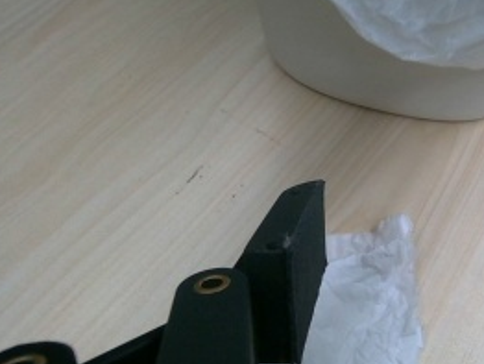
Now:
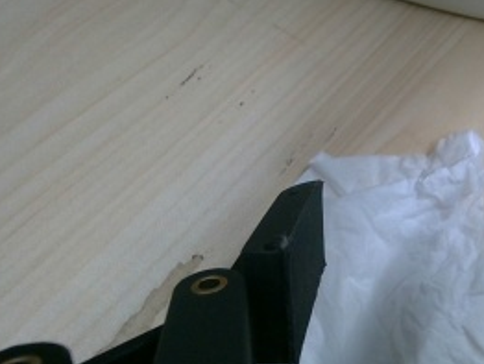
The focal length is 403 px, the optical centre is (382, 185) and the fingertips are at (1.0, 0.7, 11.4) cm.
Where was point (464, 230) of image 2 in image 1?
[399, 287]
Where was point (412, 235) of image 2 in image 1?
[360, 294]
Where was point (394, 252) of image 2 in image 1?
[347, 307]
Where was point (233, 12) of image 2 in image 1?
[225, 120]
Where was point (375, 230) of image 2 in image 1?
[333, 292]
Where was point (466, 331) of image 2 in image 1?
[399, 362]
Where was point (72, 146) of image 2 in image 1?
[109, 236]
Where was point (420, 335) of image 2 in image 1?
out of view
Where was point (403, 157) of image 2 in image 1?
[354, 234]
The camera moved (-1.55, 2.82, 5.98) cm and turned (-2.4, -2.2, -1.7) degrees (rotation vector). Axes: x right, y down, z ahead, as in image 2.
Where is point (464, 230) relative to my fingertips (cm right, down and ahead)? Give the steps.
In image 1: (399, 287)
Lens distortion: small
Without the rotation = (399, 287) rotated by (2.4, 2.2, 1.7) degrees = (412, 270)
Disparity in x = 412 - 464 = -52 px
Pixels from centre = 412 - 382 = 30 px
Depth = (focal length · move right - pixels from centre · move ahead) / disparity = (403 · (-1.55) - 30 · 5.98) / (-52) = (-624.65 - 179.4) / (-52) = -804.05 / (-52) = 15.5 cm
Right of the camera = (x - centre x) · depth / focal length = (464 - 382) · 15.5 / 403 = 3.2 cm
Down from the camera = (y - centre y) · depth / focal length = (230 - 185) · 15.5 / 403 = 1.7 cm
From the fingertips = (right, down, depth) - fingertips = (3.2, 1.7, 15.5) - (1.0, 0.7, 11.4) = (2.2, 1.0, 4.1) cm
Between the fingers? no
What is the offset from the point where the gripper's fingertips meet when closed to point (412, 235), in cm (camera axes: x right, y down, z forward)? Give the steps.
In image 1: (360, 294)
Lens distortion: small
Without the rotation = (360, 294) rotated by (2.4, 2.2, 1.7) degrees = (373, 275)
Disparity in y = 275 - 235 = 40 px
Pixels from centre = 275 - 185 = 90 px
Depth = (focal length · move down - pixels from centre · move ahead) / disparity = (403 · 2.82 - 90 · 5.98) / 40 = (1136.46 - 538.2) / 40 = 598.26 / 40 = 15.0 cm
Right of the camera = (x - centre x) · depth / focal length = (412 - 382) · 15.0 / 403 = 1.1 cm
Down from the camera = (y - centre y) · depth / focal length = (235 - 185) · 15.0 / 403 = 1.9 cm
From the fingertips = (right, down, depth) - fingertips = (1.1, 1.9, 15.0) - (1.0, 0.7, 11.4) = (0.1, 1.2, 3.6) cm
Between the fingers? no
